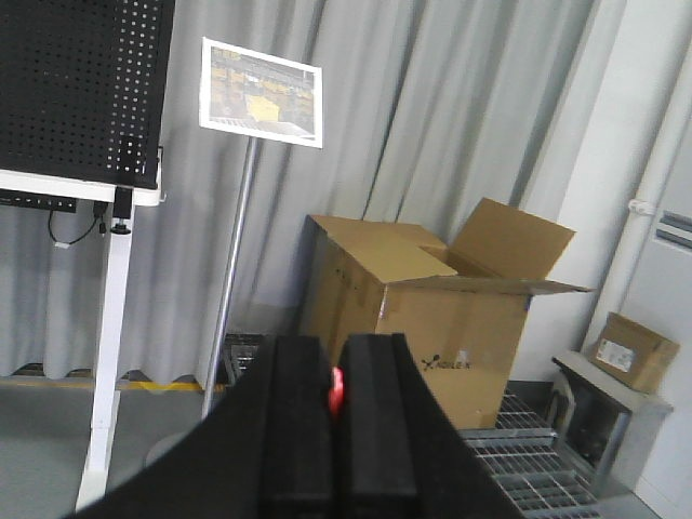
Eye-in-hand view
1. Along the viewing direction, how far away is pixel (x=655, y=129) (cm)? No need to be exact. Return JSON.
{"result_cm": 201}
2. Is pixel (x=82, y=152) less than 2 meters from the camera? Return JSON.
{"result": true}
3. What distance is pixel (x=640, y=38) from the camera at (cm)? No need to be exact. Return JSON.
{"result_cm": 195}
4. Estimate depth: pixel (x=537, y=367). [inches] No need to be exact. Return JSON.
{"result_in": 88}
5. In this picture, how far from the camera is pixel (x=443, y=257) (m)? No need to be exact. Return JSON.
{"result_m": 1.94}
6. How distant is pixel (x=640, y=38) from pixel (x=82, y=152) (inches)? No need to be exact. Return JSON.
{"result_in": 76}
